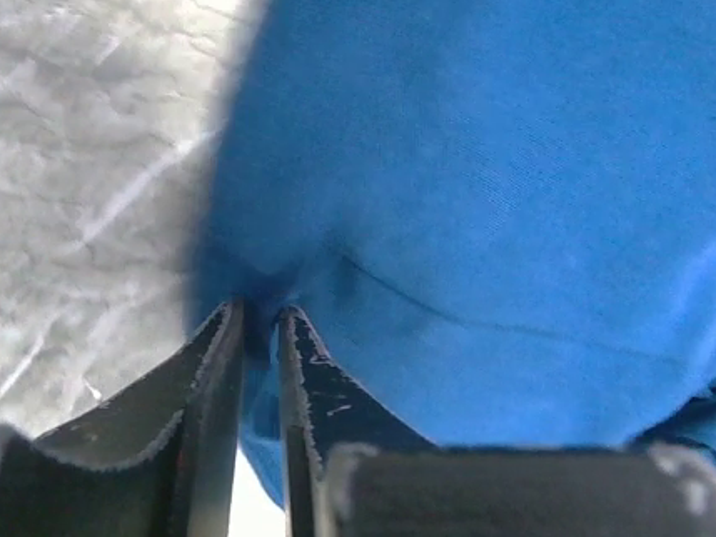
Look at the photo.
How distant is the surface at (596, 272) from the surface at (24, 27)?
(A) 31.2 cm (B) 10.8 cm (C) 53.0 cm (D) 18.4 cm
D
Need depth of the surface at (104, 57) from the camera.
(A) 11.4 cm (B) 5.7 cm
A
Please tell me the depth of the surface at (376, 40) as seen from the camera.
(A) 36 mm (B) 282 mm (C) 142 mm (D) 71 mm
C
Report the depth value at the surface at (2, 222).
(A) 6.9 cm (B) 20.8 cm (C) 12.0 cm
C
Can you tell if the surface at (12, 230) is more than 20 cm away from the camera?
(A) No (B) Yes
A
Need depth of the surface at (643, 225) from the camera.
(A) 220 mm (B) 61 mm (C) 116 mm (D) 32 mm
A
